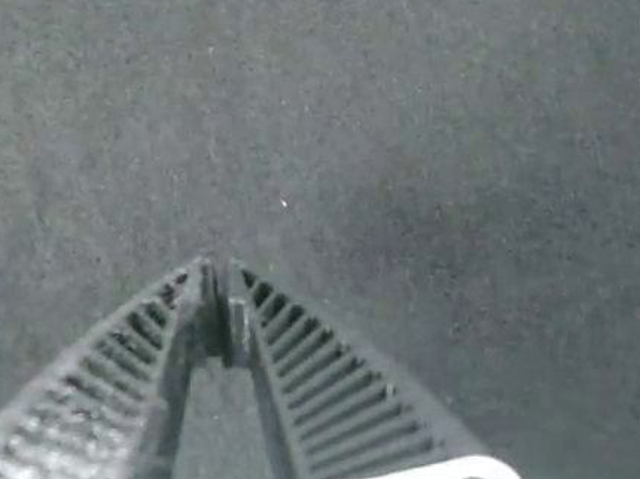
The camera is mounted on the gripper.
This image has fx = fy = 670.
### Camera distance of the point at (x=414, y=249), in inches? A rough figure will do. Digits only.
7

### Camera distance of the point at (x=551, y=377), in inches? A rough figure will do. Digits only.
7

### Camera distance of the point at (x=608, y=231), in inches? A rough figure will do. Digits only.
7

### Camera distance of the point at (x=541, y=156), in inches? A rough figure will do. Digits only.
7

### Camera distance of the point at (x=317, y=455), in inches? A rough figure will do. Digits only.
3

